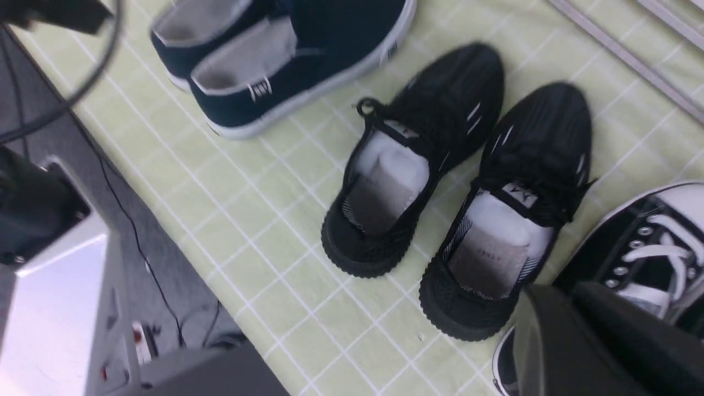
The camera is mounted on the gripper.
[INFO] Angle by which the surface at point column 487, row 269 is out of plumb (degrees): 77°
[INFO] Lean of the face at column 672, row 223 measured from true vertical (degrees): 67°
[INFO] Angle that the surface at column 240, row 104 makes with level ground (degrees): 81°
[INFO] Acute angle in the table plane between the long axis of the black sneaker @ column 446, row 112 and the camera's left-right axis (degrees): 54°
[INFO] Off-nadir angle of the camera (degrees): 19°
